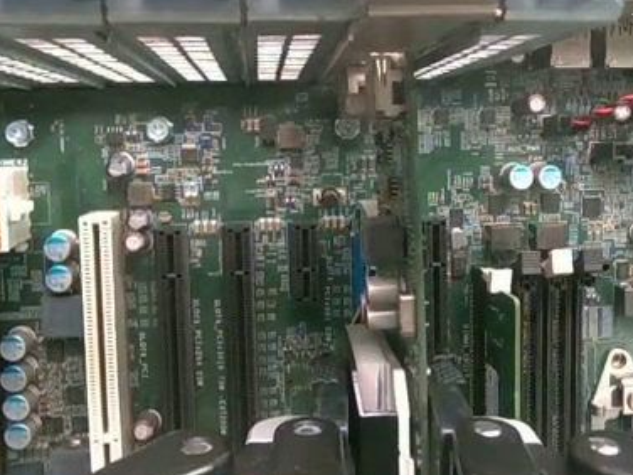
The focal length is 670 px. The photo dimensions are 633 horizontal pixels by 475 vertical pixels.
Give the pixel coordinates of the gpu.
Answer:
(377, 420)

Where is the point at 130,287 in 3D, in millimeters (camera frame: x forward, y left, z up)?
(211, 58, -15)

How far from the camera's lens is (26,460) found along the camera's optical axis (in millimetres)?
214

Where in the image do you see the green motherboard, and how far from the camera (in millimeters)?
(231,192), 210 millimeters

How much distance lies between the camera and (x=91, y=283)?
19.7 centimetres

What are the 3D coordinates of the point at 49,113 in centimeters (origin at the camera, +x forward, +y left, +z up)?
(20.2, 8.1, 3.8)

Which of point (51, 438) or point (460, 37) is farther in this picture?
point (51, 438)

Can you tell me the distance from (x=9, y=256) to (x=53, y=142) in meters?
0.038

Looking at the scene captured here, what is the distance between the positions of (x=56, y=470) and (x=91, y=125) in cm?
10.7

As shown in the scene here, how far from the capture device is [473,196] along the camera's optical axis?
21.6cm

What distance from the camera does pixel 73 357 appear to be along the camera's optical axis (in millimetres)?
213

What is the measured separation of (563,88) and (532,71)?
1.2 centimetres

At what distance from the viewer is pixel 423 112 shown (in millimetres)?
211

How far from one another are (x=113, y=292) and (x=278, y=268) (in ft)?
0.165

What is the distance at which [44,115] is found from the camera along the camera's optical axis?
202mm

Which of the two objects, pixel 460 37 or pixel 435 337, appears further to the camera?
pixel 435 337

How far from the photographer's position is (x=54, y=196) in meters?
0.206

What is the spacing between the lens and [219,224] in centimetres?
21.1
